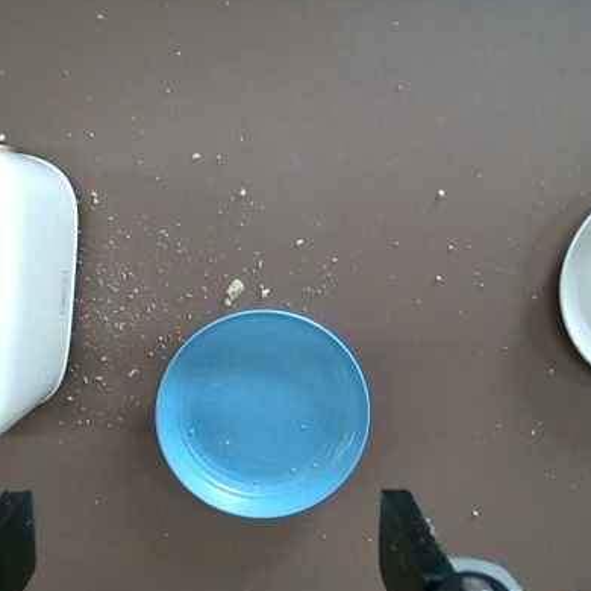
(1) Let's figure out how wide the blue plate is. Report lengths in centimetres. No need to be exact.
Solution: Around 20 cm
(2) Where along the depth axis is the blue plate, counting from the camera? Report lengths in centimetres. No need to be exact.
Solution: Around 56 cm
